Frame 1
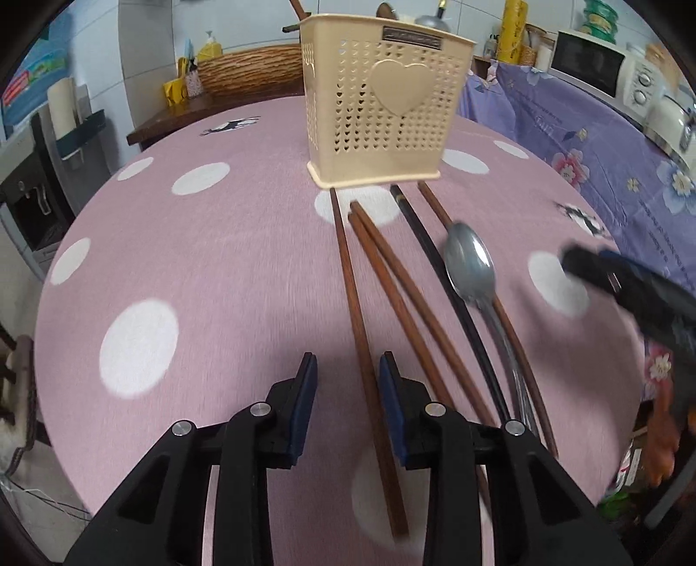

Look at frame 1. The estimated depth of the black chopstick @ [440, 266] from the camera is seven inches.
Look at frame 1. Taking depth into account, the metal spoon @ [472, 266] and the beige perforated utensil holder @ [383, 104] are six inches apart.
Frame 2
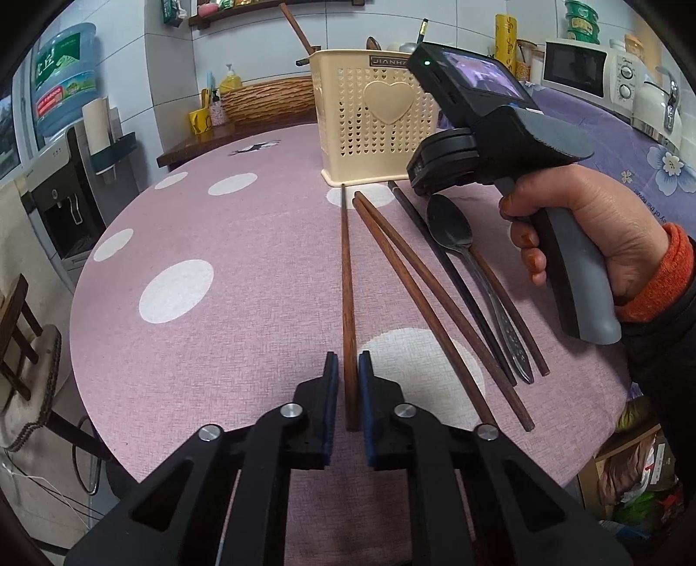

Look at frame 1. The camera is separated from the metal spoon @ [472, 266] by six inches.
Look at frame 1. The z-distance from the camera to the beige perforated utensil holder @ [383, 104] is seven inches.
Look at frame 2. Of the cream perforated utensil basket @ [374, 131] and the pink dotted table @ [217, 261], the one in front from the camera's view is the pink dotted table.
